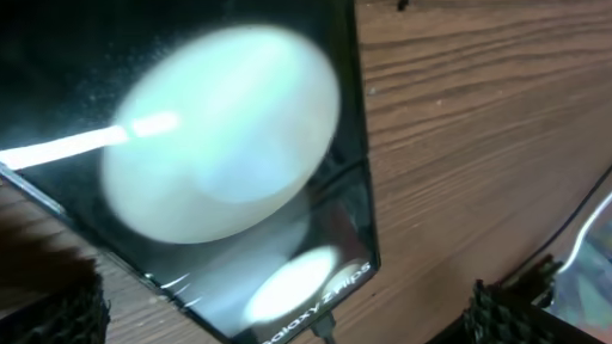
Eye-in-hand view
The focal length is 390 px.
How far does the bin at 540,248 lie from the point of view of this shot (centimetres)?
I can't spot any bin.
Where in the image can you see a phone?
207,149
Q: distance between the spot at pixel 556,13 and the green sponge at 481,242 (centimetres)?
I can't answer that: there isn't a green sponge in the photo.
